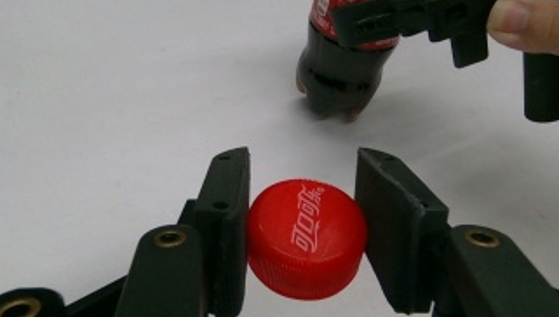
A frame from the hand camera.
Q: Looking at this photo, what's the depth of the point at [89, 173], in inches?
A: Around 9.5 in.
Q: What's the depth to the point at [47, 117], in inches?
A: It's roughly 10.2 in from the lens.
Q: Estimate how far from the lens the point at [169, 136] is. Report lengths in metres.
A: It's about 0.270 m away.
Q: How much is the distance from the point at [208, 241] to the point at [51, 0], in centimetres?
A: It comes to 35.4 cm.
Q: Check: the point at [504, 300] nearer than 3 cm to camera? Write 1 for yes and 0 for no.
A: 0
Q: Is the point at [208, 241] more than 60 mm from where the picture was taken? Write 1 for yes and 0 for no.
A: 1
